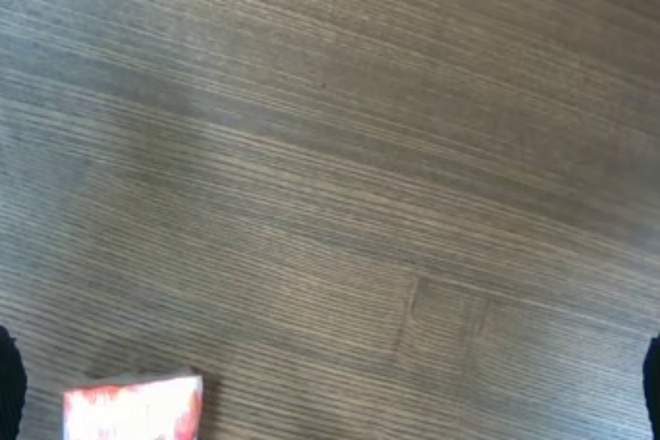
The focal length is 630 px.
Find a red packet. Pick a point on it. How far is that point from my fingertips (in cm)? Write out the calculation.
Where the fingertips would meet: pixel (330, 360), depth ≈ 9.5 cm
Red packet: pixel (132, 419), depth ≈ 23.6 cm
Forward = object depth - fingertip depth = 23.6 - 9.5 = 14.1 cm
Right of the fingertips ≈ -7.6 cm
Down from the fingertips ≈ 7.3 cm
Total distance = √(forward² + right² + down²) = √(14.1² + (-7.6)² + 7.3²) = 17.6 cm
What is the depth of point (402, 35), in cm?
33.4
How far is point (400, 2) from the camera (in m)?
0.34
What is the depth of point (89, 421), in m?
0.23
